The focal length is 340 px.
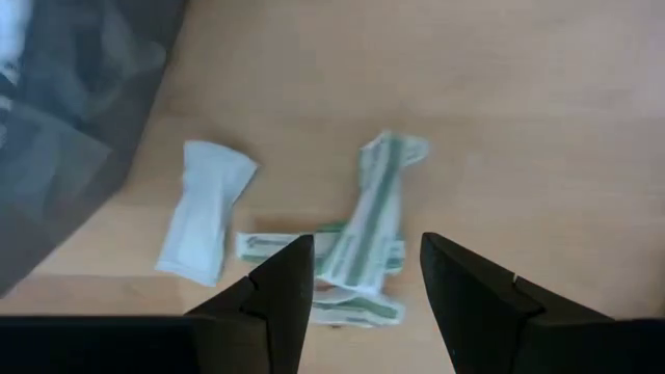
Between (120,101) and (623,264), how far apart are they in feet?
0.877

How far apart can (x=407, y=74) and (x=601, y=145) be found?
0.103m

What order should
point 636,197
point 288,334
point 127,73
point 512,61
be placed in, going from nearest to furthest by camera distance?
point 288,334
point 127,73
point 512,61
point 636,197

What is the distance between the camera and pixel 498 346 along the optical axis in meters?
0.065

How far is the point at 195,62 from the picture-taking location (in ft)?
0.491

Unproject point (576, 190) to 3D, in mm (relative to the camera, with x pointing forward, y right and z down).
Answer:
(173, 125, 1)

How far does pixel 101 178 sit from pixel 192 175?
3.8cm

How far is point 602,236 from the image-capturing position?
18.3 cm

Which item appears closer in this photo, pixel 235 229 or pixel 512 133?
pixel 512 133

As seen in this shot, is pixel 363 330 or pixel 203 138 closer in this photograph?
pixel 203 138

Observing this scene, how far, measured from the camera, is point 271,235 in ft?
0.592

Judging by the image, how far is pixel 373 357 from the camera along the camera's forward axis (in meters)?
0.223

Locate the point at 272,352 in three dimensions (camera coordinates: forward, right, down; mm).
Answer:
(62, -11, 30)

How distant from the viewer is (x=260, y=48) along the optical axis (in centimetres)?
14.7

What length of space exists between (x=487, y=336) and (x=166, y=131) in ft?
0.516

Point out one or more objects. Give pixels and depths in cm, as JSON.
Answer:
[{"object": "white packet", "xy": [204, 211], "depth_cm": 17.5}]

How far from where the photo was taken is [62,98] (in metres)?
0.104

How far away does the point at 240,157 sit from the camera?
0.165 meters
